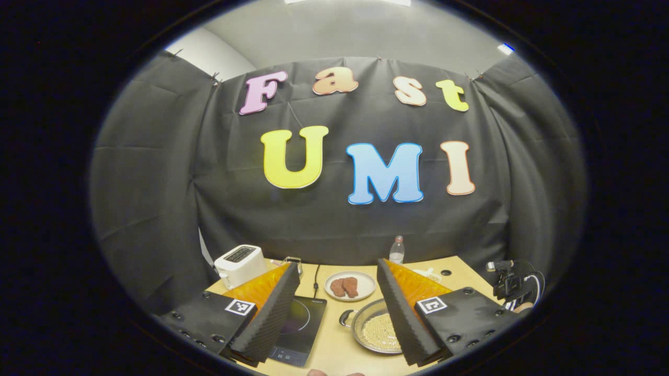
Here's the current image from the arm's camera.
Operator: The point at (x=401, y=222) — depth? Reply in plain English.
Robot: 73.7 centimeters or so.
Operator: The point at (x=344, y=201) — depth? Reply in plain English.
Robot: 75.5 centimeters or so.
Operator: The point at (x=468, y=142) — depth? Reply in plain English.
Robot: 66.3 centimeters or so.
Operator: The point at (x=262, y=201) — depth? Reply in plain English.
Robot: 79.2 centimeters or so.
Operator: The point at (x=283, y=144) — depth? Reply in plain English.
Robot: 75.2 centimeters or so.
